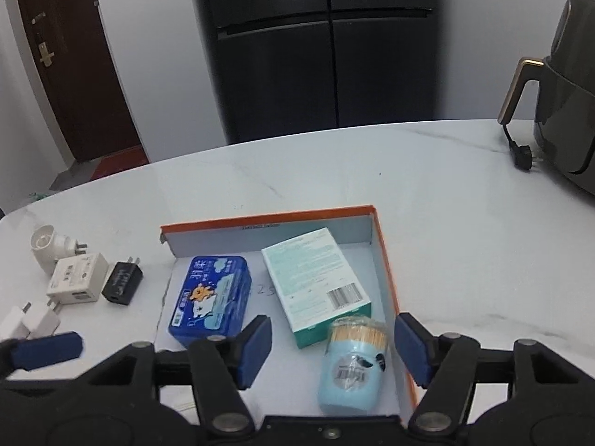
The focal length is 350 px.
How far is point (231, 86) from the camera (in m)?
1.154
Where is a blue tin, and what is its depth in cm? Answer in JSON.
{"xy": [211, 294], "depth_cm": 29.2}
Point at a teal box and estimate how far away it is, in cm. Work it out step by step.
Position in the image: (317, 284)
Edge pixels: (279, 300), (353, 271)
Apparent size = √((353 − 279)² + (300 − 271)²) = 79 px
Real size ≈ 6.8 cm
Depth = focal length × real size ÷ apparent size = 350 × 6.8 ÷ 79 = 30.1 cm
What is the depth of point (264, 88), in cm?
118.4
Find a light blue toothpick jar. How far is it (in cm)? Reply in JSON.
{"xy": [353, 369], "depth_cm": 22.7}
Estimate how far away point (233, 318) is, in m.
0.285
